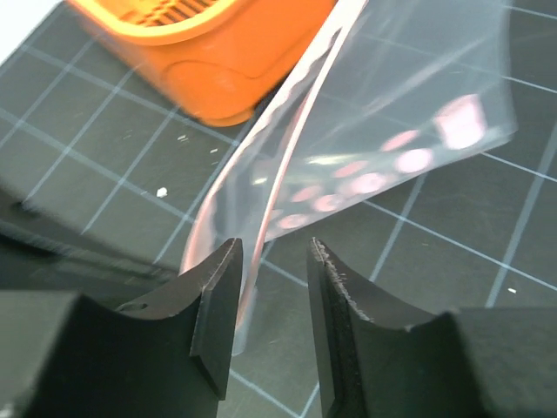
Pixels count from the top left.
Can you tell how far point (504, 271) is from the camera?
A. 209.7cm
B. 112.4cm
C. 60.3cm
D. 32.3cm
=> D. 32.3cm
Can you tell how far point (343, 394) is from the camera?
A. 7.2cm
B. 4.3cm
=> A. 7.2cm
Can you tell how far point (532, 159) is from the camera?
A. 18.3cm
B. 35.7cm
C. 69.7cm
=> B. 35.7cm
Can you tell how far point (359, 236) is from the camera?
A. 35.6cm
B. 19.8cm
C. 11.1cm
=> A. 35.6cm
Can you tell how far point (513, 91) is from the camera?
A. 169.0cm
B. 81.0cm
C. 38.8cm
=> C. 38.8cm
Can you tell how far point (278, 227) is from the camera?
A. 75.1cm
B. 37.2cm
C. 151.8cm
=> B. 37.2cm
